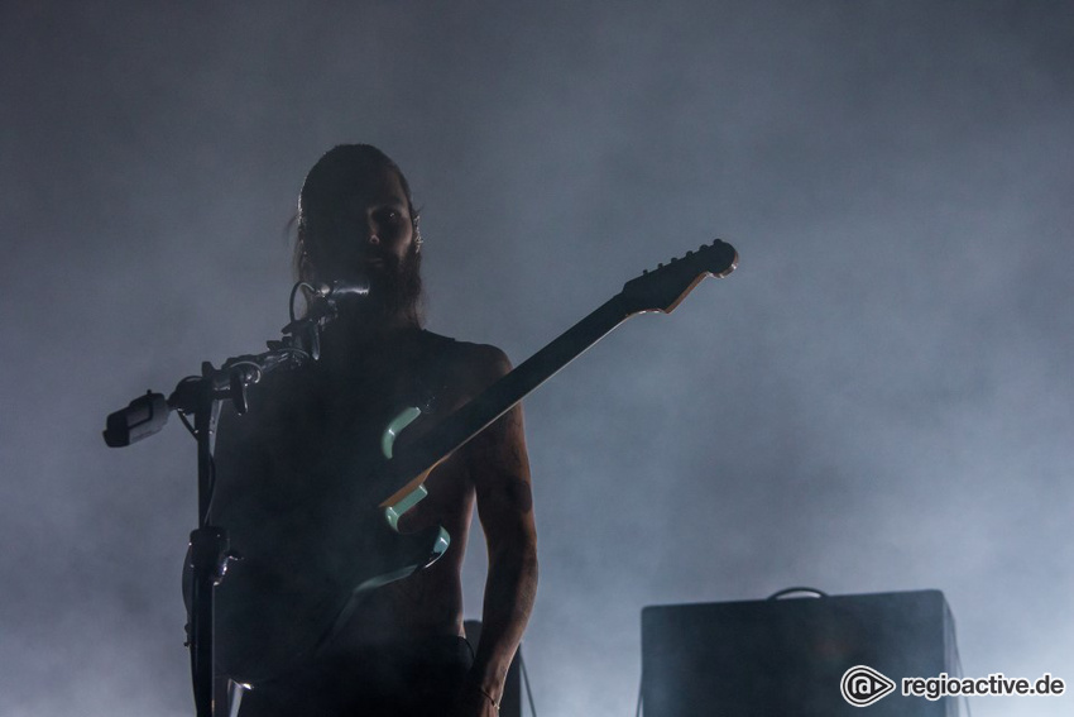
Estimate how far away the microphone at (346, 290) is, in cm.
347.2
